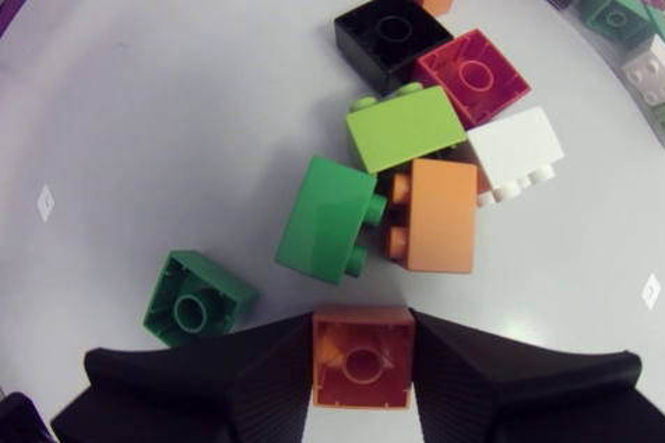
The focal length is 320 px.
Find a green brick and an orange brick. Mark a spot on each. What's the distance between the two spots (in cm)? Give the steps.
Green brick: at (329, 218), depth ≈ 8.5 cm
Orange brick: at (362, 359), depth ≈ 9.0 cm
Gap in the image plane ≈ 4.3 cm
Depth gap = 9.0 - 8.5 = 0.5 cm
Total distance = sqrt(gap in the image plane^2 + depth gap^2) = sqrt(4.3^2 + 0.5^2) = 4.3 cm
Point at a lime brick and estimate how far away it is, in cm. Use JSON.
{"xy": [405, 126], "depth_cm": 8.6}
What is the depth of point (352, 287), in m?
0.12
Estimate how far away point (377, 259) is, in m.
0.12
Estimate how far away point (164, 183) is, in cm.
11.4
